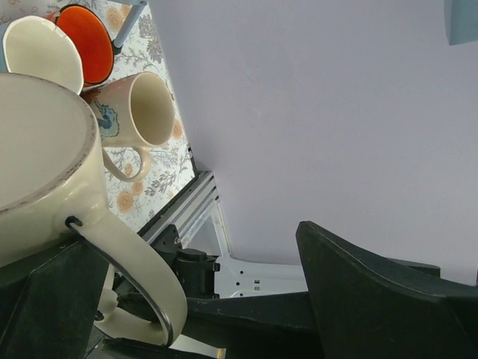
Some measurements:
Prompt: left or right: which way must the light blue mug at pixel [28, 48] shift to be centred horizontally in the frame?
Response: right

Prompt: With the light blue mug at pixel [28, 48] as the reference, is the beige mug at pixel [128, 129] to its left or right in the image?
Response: right

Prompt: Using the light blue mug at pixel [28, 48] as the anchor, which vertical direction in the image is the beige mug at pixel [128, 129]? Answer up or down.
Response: down

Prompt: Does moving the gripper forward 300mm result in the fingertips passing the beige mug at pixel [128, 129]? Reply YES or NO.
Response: YES

